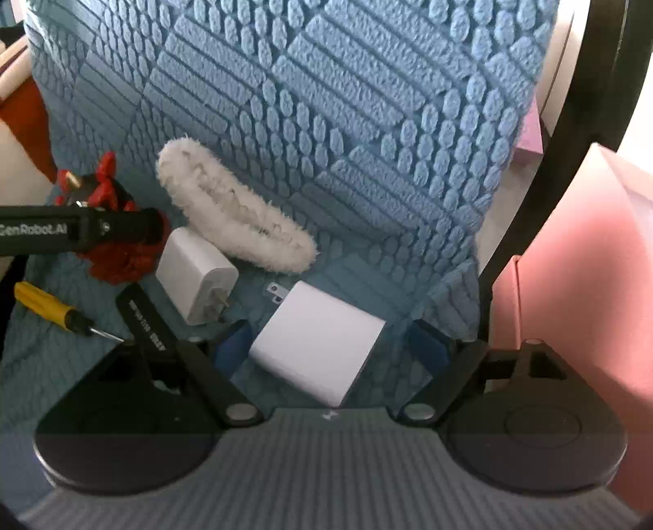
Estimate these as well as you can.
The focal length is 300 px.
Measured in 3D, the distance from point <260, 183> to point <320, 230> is 46mm.
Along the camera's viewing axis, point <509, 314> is 149mm out.
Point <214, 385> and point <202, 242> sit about 120mm from each other.
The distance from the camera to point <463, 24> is 80mm.
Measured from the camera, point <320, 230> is 182mm away.
